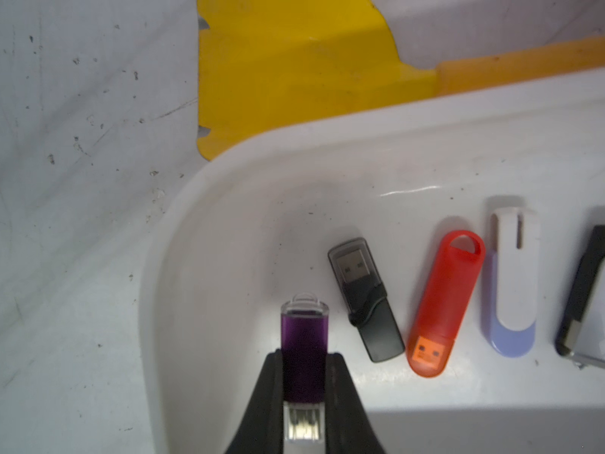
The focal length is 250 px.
A string stretched from pixel (320, 61) to pixel (65, 331) would measure 8 inches.
In this photo, of pixel (163, 429) and pixel (320, 61), the one closer to the camera is pixel (163, 429).
The vector from pixel (163, 429) to pixel (402, 258) has a length of 4 inches.
As the crow flies, pixel (278, 251) to pixel (359, 186) is 2 inches.
Weighing pixel (65, 331) against pixel (402, 258) for camera distance, the nearer is pixel (402, 258).
The picture puts pixel (359, 186) at a depth of 5 inches.
